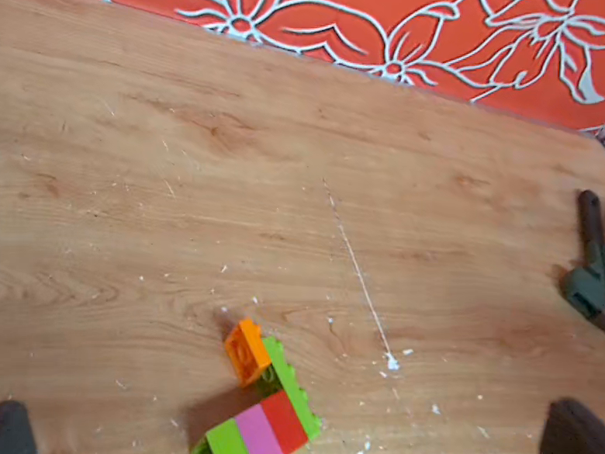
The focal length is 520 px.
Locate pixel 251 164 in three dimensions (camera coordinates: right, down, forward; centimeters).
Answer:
(-4.8, -5.8, 49.3)

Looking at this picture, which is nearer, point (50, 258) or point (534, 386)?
point (50, 258)

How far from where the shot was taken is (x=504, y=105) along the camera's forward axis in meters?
0.837

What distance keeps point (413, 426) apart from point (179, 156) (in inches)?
10.83

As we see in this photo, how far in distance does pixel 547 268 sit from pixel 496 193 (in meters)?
0.099

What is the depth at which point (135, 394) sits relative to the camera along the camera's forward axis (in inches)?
13.35

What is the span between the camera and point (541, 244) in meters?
0.630

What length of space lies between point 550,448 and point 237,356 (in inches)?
11.54

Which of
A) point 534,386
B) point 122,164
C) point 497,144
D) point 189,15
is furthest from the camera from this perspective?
point 497,144

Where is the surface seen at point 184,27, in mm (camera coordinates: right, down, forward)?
(-134, -213, 563)

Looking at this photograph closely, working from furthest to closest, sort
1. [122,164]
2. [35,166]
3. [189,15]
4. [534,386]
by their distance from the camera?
[189,15] > [534,386] > [122,164] > [35,166]

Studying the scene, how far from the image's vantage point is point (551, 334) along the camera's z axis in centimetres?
54.4

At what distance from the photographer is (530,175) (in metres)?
0.710

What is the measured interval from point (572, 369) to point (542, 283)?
0.088 m

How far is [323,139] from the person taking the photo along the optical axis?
0.564 meters

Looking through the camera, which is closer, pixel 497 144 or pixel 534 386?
pixel 534 386

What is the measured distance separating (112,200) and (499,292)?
37.9 cm

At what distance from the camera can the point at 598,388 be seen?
53.1 centimetres

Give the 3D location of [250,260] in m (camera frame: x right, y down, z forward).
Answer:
(-0.043, 0.023, 0.433)

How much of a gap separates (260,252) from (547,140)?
1.838ft

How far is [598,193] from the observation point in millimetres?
765

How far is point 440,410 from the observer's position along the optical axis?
0.435 m

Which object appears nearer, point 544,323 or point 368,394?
point 368,394
